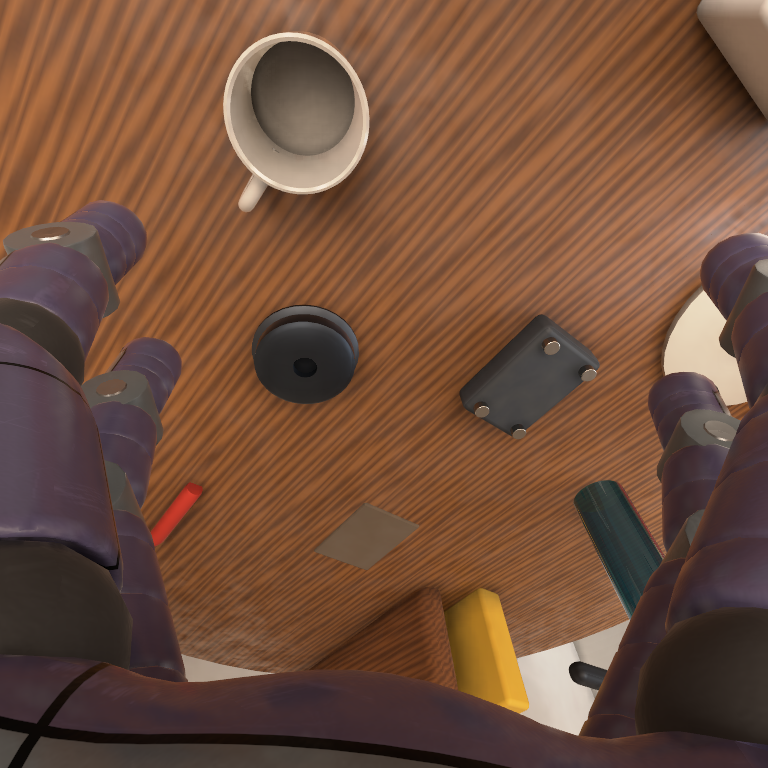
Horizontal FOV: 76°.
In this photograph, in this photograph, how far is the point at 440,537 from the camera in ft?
2.402

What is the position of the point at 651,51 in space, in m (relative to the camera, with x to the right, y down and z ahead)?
(0.205, -0.254, 0.376)

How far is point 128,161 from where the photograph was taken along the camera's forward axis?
391mm

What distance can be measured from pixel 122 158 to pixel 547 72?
339mm

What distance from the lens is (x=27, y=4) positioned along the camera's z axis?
328 mm

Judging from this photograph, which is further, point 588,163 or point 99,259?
point 588,163

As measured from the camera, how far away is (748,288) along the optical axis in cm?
10.9

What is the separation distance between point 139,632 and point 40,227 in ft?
0.315

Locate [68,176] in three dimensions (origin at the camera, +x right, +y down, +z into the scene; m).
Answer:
(-0.253, -0.166, 0.394)

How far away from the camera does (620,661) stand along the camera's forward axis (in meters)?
0.087

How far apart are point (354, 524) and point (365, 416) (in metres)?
0.198

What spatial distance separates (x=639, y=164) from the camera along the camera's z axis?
0.427 metres

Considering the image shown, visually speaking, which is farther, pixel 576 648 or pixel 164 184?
pixel 576 648

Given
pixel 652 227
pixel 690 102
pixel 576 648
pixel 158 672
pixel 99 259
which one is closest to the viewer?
pixel 158 672

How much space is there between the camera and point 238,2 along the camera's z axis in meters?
0.337

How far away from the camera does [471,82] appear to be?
378mm

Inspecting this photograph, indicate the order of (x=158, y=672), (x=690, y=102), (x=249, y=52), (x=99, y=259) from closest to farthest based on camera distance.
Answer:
(x=158, y=672)
(x=99, y=259)
(x=249, y=52)
(x=690, y=102)

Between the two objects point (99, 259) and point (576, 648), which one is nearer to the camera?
point (99, 259)

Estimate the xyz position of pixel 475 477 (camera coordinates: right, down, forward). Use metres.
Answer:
(0.122, 0.125, 0.657)

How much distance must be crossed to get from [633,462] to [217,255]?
0.581 m

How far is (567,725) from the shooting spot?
6.271ft

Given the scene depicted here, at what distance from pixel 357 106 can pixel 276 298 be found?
7.41 inches

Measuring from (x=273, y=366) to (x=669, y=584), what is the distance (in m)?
0.427
